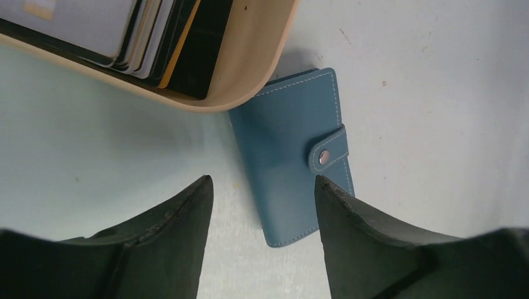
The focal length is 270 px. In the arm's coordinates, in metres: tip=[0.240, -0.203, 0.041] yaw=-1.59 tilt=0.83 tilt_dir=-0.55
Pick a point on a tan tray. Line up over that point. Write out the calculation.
Tan tray: pixel (249, 81)
Spot straight below the gripper: (250, 175)
Offset right in the picture: about -0.009 m
Offset up in the picture: about 0.055 m
Picture right, in the arm's axes = (cos(yaw), sin(yaw)) = (cos(-1.59), sin(-1.59)) = (-0.019, -1.000)
Picture up, in the arm's axes = (-sin(yaw), cos(yaw)) = (1.000, -0.019)
Move = offset right * picture right + offset up * picture up = -0.009 * (-0.019, -1.000) + 0.055 * (1.000, -0.019) = (0.055, 0.008) m
New position = tip + move = (0.240, -0.203) + (0.055, 0.008) = (0.295, -0.195) m
Distance to move = sqrt(0.055^2 + 0.008^2) = 0.056 m
Lined up already (within 0.02 m)? 0.056 >= 0.02, so no
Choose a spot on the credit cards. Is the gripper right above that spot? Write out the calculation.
Credit cards: pixel (93, 25)
Spot straight below the gripper: (250, 175)
Offset right in the picture: about -0.072 m
Offset up in the picture: about 0.075 m
Picture right, in the arm's axes = (cos(yaw), sin(yaw)) = (cos(-1.59), sin(-1.59)) = (-0.019, -1.000)
Picture up, in the arm's axes = (-sin(yaw), cos(yaw)) = (1.000, -0.019)
Move = offset right * picture right + offset up * picture up = -0.072 * (-0.019, -1.000) + 0.075 * (1.000, -0.019) = (0.076, 0.071) m
New position = tip + move = (0.240, -0.203) + (0.076, 0.071) = (0.316, -0.132) m
Distance to move = sqrt(0.076^2 + 0.071^2) = 0.104 m
Lined up (within 0.02 m)? 0.104 >= 0.02, so no
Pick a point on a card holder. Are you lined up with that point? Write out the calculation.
Card holder: pixel (287, 162)
Spot straight below the gripper: (250, 175)
Offset right in the picture: about 0.023 m
Offset up in the picture: about 0.006 m
Picture right, in the arm's axes = (cos(yaw), sin(yaw)) = (cos(-1.59), sin(-1.59)) = (-0.019, -1.000)
Picture up, in the arm's axes = (-sin(yaw), cos(yaw)) = (1.000, -0.019)
Move = offset right * picture right + offset up * picture up = 0.023 * (-0.019, -1.000) + 0.006 * (1.000, -0.019) = (0.006, -0.023) m
New position = tip + move = (0.240, -0.203) + (0.006, -0.023) = (0.246, -0.226) m
Distance to move = sqrt(0.006^2 + (-0.023)^2) = 0.024 m
Lined up (within 0.02 m)? 0.024 >= 0.02, so no
